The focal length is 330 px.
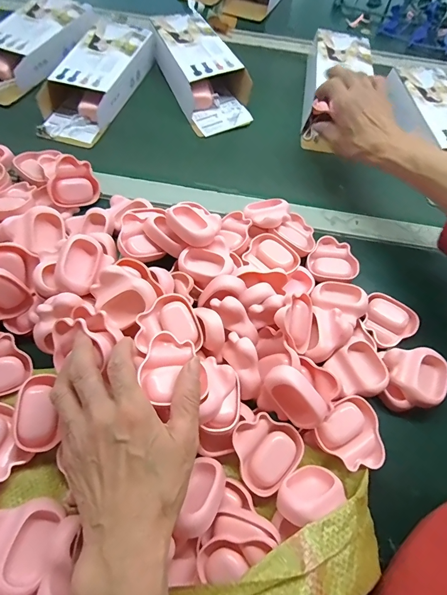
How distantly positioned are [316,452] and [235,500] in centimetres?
8.7

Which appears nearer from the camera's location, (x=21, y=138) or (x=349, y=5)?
(x=21, y=138)

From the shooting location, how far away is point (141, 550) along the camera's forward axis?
196 millimetres

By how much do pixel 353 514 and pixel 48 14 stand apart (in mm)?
813

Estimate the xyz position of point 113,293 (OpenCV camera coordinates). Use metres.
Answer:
(-0.108, -0.003, 0.327)

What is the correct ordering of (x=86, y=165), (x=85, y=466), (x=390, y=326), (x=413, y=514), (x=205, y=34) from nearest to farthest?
1. (x=85, y=466)
2. (x=413, y=514)
3. (x=390, y=326)
4. (x=86, y=165)
5. (x=205, y=34)

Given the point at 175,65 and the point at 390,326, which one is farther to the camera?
the point at 175,65

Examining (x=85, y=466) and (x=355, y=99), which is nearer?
(x=85, y=466)

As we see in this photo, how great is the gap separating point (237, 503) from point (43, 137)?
555mm

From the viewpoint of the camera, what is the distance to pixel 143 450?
22.4cm

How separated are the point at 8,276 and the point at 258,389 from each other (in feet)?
0.89

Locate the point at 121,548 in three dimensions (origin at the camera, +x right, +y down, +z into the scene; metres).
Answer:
(-0.060, 0.149, 0.196)

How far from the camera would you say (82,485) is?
0.739 feet

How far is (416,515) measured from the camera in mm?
313

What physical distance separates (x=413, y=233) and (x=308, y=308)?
21.6cm

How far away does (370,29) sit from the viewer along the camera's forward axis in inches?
28.05

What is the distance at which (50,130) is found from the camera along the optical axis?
50.7cm

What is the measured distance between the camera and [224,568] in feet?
0.80

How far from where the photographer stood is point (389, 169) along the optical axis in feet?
1.31

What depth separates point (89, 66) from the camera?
0.51 m

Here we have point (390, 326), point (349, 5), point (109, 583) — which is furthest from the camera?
point (349, 5)

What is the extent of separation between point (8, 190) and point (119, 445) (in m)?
0.38

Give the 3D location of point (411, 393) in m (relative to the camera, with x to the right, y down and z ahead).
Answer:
(0.190, 0.097, 0.336)
